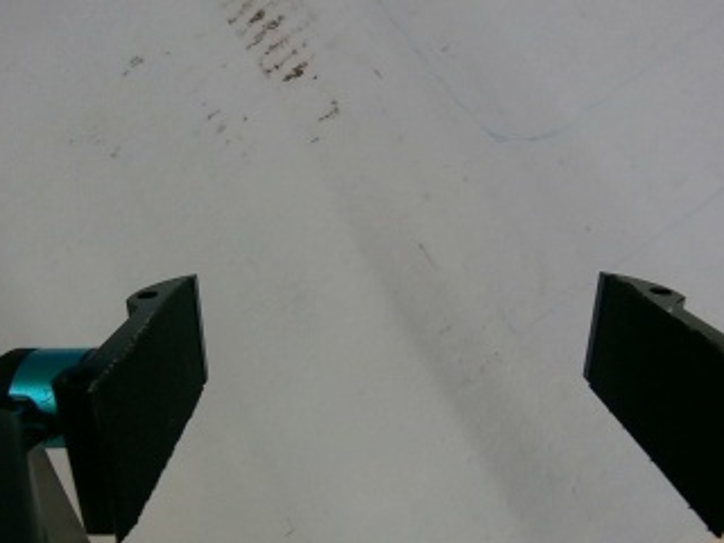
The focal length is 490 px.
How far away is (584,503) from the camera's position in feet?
0.78

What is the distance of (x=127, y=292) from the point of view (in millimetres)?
278

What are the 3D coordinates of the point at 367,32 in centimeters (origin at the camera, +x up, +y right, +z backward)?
(13.7, 0.3, -28.2)

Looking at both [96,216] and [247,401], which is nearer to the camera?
[247,401]

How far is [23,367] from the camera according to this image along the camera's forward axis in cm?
7.3

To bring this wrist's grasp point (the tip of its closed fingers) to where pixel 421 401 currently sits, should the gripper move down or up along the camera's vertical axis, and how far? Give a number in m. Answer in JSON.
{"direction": "down", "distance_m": 0.060}

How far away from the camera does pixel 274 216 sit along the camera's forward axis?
27.3cm

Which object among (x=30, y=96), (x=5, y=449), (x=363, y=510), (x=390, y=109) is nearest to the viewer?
(x=5, y=449)

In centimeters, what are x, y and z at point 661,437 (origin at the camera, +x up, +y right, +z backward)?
(-2.8, 5.0, -8.4)

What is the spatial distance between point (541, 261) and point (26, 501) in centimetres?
24.3

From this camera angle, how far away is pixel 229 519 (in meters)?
0.26

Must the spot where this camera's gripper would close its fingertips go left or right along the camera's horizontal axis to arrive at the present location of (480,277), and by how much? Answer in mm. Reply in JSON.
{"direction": "right", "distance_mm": 57}

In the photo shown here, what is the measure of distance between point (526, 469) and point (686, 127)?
0.624 ft

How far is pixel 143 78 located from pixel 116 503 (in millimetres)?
292

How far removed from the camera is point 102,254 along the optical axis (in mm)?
283

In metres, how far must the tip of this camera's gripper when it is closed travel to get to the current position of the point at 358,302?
0.15

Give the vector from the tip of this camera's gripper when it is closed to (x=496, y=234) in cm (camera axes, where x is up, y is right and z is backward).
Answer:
(2.6, 6.5, -14.6)

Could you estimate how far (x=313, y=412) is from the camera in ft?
0.84

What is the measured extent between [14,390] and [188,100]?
25.5 cm

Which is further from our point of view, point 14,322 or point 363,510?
point 14,322

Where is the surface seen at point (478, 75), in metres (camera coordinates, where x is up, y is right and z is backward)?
(0.107, 0.064, -0.271)

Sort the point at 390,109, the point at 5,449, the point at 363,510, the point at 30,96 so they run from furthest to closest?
the point at 30,96
the point at 390,109
the point at 363,510
the point at 5,449

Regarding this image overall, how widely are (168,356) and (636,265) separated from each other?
23.6cm

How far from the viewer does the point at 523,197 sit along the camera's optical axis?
10.20 inches

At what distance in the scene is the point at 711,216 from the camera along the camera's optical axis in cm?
24.8

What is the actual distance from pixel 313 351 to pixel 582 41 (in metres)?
0.22
